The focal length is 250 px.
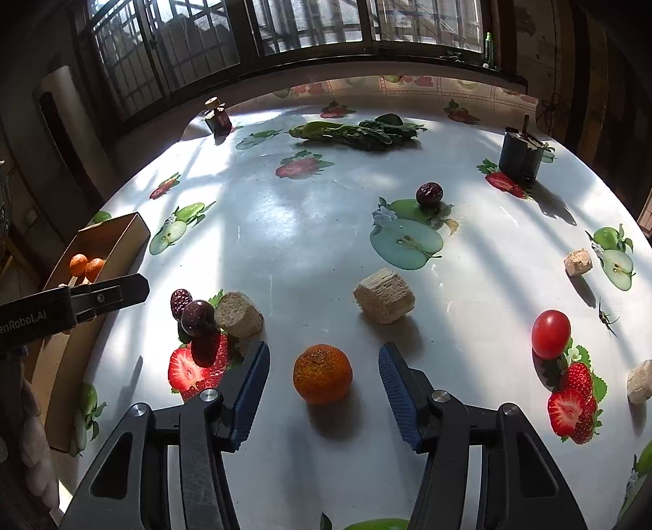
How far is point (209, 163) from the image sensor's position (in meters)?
0.387

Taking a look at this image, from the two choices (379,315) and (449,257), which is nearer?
(379,315)

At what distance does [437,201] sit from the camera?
213mm

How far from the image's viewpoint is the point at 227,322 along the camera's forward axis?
5.76 inches

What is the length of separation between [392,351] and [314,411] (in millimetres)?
59

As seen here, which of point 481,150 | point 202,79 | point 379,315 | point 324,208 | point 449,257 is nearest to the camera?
point 379,315

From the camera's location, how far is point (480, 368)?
0.395 ft

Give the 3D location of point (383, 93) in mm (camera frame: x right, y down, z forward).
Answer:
(124, -374, 443)

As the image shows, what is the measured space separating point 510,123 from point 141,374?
0.712 meters

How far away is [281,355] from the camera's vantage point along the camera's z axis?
0.147m

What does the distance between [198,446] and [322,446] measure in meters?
0.083

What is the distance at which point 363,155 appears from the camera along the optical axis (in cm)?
30.7

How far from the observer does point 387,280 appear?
0.457 ft

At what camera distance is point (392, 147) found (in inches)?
12.35

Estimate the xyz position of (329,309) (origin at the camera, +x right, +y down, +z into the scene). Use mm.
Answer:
(2, 29, 164)

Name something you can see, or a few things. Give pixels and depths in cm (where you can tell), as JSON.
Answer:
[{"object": "dark jar", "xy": [220, 119], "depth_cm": 50.4}, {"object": "black container", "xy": [521, 158], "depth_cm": 21.8}, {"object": "cherry tomato", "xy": [551, 334]}]

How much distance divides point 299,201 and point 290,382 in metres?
0.176

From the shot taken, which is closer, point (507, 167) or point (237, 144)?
point (507, 167)
